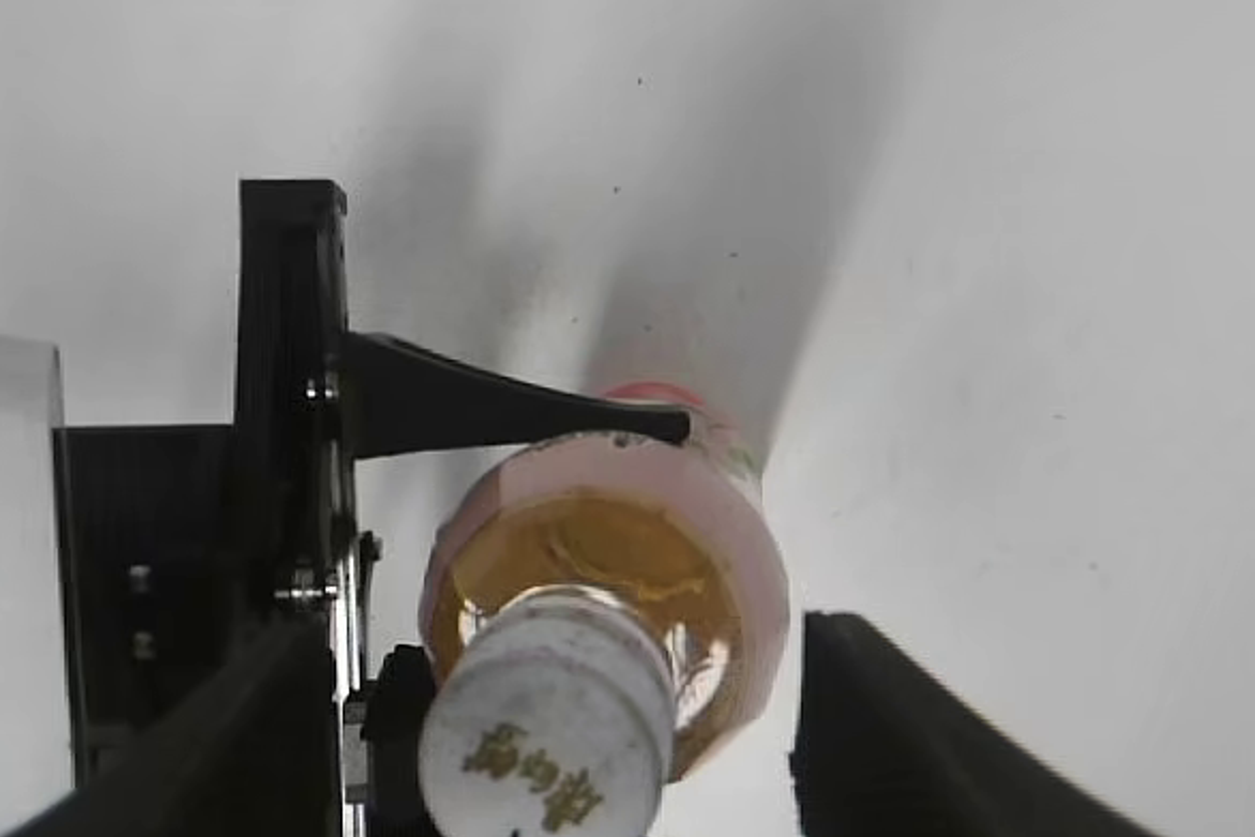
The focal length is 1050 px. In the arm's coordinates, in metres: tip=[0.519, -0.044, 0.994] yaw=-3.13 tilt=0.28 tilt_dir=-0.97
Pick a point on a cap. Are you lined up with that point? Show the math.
Cap: pixel (545, 737)
Spot straight below the gripper: (565, 695)
Error right in the picture ≈ -0.002 m
Error up in the picture ≈ -0.004 m
Picture right, in the arm's axes = (cos(yaw), sin(yaw)) = (cos(-3.13), sin(-3.13)) = (-1.000, -0.012)
Picture up, in the arm's axes = (-sin(yaw), cos(yaw)) = (0.012, -1.000)
Move = error right × picture right + error up × picture up = -0.002 × (-1.000, -0.012) + (-0.004) × (0.012, -1.000) = (0.002, 0.004) m
Target = tip + move = (0.519, -0.044) + (0.002, 0.004) = (0.521, -0.040) m
Distance to move = √(0.002² + 0.004²) = 0.004 m
Lined up (within 0.02 m)? 0.004 < 0.02, so yes
